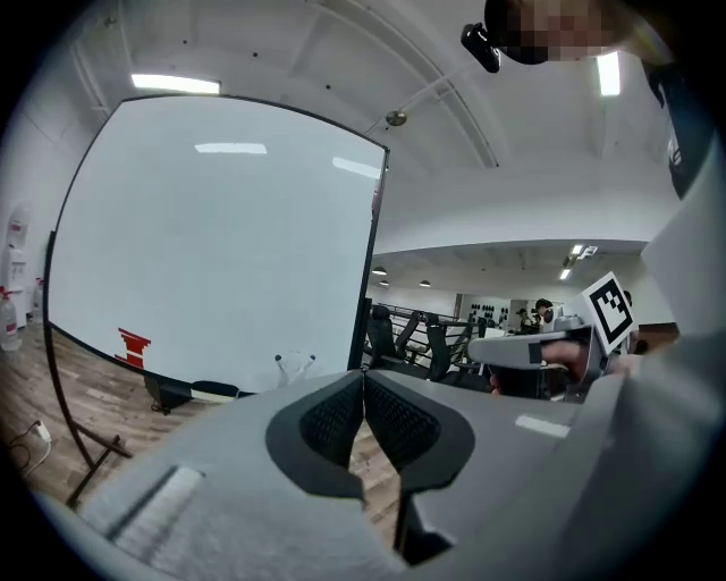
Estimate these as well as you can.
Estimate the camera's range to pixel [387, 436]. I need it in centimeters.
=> 7.7 centimeters
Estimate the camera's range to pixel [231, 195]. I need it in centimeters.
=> 35.3 centimeters
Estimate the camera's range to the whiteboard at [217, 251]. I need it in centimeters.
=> 34.6 centimeters
